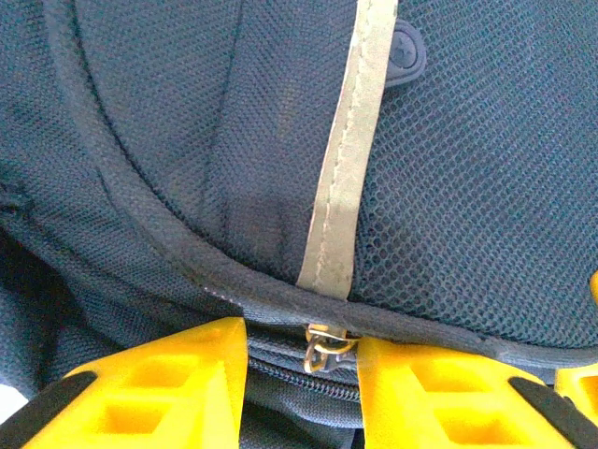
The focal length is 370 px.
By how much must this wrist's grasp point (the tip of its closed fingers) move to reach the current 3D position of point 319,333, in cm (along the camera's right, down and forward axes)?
(0.4, -0.5, -1.2)

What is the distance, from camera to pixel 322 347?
0.279 ft

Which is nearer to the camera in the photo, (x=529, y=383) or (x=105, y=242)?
(x=529, y=383)

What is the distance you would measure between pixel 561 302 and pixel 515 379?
0.125ft

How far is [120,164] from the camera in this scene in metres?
0.077

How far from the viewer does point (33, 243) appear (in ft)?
0.285

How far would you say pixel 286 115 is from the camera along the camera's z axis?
0.083m

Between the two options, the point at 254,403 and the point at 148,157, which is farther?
the point at 254,403

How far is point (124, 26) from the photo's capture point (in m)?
0.080

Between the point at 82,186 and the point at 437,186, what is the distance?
8.2 cm

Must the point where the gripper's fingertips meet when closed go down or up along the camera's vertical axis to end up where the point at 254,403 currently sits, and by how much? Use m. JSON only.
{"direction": "down", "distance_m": 0.021}

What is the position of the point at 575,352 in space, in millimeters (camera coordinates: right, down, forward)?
(66, 31, 86)

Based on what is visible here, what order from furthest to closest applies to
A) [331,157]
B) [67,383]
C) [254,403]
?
[254,403]
[331,157]
[67,383]

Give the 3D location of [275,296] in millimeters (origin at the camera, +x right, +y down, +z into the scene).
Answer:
(-5, 15, 75)

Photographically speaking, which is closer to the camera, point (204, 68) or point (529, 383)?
point (529, 383)

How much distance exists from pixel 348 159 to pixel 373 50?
27mm

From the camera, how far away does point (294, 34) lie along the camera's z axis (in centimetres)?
8.6

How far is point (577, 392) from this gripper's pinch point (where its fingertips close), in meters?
0.081

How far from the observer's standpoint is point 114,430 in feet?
0.197

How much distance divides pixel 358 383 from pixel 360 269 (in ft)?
0.119

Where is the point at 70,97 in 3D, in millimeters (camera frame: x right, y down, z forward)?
(-49, -27, 78)

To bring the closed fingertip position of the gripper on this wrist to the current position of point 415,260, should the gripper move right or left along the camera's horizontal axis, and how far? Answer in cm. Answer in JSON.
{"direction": "right", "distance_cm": 2.5}

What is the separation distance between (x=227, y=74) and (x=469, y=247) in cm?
7.0

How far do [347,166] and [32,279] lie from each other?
8.4 centimetres

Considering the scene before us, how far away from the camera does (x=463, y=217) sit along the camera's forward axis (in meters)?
0.088

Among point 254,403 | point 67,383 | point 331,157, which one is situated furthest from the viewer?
point 254,403

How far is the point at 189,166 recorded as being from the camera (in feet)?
0.262
